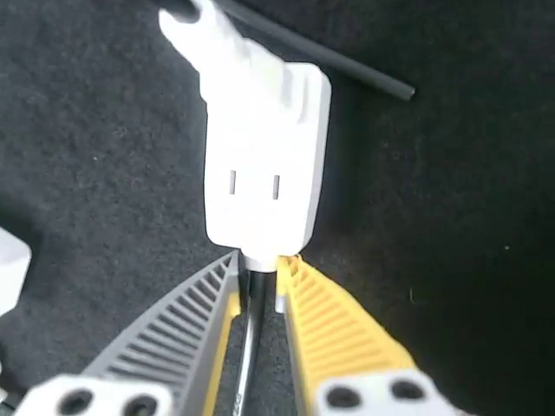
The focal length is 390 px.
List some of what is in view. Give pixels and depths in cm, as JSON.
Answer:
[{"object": "white two-slot socket", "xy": [261, 173], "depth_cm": 10.6}]

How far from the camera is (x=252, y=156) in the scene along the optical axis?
0.105 metres

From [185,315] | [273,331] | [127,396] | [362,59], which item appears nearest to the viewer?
[127,396]

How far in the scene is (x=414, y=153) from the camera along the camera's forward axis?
0.120 meters

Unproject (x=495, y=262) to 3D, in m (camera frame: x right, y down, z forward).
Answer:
(0.072, 0.019, 0.125)

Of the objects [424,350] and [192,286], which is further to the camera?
[424,350]

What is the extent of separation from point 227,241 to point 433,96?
2.89 inches

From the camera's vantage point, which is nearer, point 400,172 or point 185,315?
point 185,315

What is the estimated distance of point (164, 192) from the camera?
13.3 centimetres

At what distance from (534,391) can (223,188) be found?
12.6cm

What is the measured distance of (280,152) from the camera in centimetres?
10.4

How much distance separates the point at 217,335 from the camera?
9.8cm

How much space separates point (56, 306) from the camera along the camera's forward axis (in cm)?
14.9

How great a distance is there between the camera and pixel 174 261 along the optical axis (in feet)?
0.455

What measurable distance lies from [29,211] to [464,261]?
0.489 ft

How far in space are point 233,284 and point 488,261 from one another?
0.264 ft

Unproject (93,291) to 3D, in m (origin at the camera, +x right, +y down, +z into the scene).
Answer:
(-0.064, 0.033, 0.146)

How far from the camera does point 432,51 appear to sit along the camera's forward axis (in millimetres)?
113
